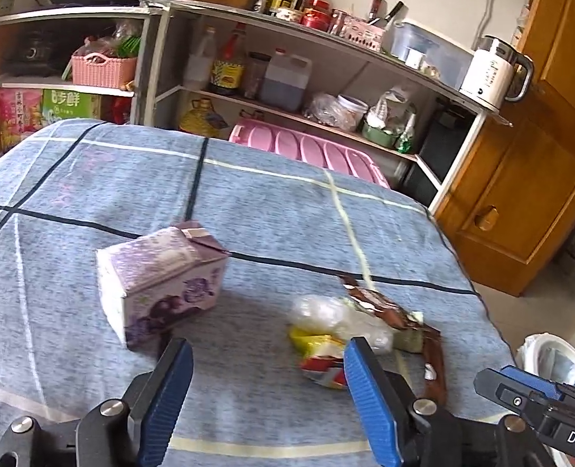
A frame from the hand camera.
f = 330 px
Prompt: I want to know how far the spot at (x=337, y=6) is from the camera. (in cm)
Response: 105.4 cm

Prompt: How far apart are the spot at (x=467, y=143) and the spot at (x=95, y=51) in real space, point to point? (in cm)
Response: 120.9 cm

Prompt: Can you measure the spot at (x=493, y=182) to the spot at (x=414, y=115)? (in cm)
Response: 42.4 cm

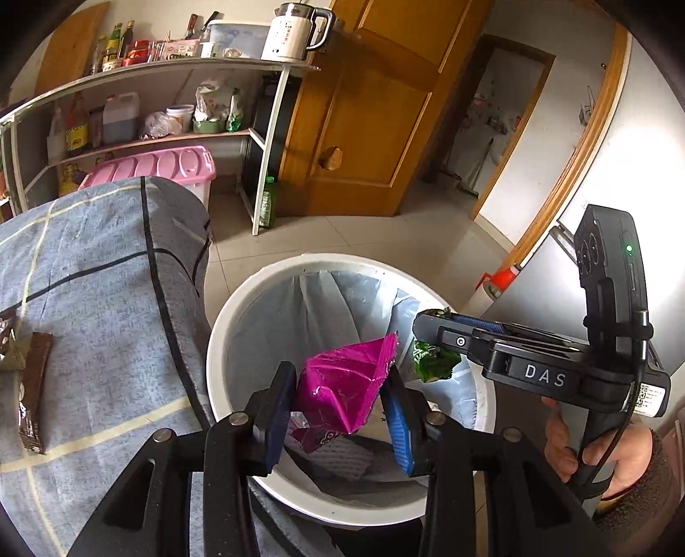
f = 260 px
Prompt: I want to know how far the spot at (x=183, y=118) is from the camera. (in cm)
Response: 73.7 cm

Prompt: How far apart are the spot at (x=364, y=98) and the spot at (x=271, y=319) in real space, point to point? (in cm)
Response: 112.5 cm

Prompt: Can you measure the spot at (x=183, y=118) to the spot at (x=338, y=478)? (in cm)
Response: 123.1 cm

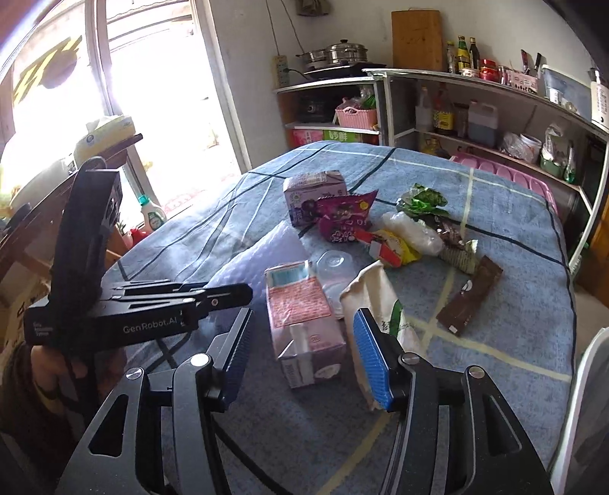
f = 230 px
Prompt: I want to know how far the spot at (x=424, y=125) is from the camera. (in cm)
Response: 97.0 cm

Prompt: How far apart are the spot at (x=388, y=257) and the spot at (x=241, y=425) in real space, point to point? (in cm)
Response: 17.5 cm

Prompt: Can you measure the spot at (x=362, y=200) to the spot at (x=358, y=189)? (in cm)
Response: 12.5 cm

